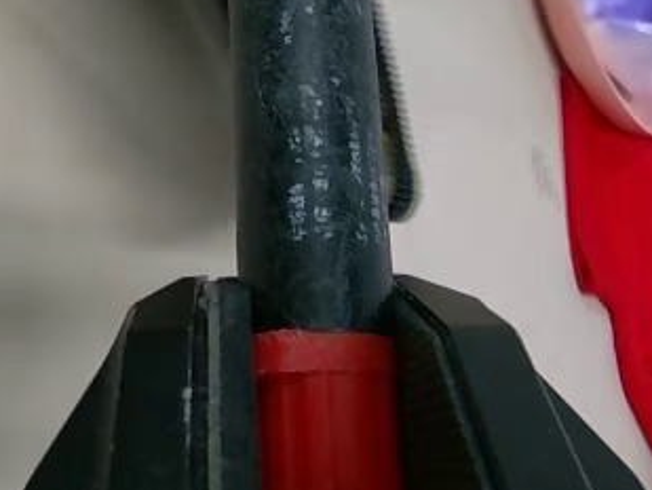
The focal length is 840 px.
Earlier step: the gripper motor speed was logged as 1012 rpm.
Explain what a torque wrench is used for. A torque wrench is used to tighten a nut or bolt to a specific torque.
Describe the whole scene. Two dark gripper jaws are closed around a cylindrical object that looks like a marker, with a black upper part and a red lower part. Behind it is a pale surface, with a dark ridged strip partly hidden by the object. On the right are some red material and part of a pink rounded rim with something bluish-purple inside it.
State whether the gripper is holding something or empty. The gripper is holding something between its jaws.
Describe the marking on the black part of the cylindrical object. Worn, faded white print
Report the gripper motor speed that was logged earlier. The logged gripper motor speed was 1012 rpm.
quick q: the red marker @ (307,132) under 20 cm from the cam? True or false? True
